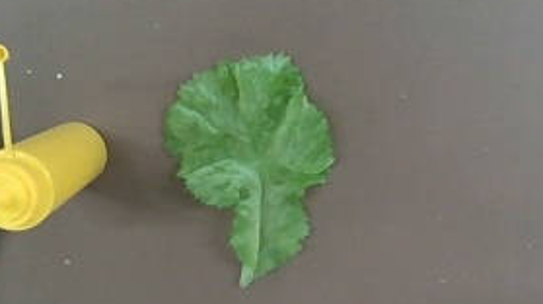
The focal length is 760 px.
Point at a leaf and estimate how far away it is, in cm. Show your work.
Location: (248, 139)
Opposite edges: (209, 70), (303, 238)
Apparent span = sqrt((303 - 209)**2 + (238 - 70)**2) = 193 px
Real span ~ 14.2 cm
Depth = focal length * real span / apparent span = 760 * 14.2 / 193 = 55.9 cm
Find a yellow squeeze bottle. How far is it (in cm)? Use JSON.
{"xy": [28, 178], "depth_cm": 41.8}
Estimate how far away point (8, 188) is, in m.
0.41
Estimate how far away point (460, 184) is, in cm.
56.0
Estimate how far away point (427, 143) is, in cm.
55.5
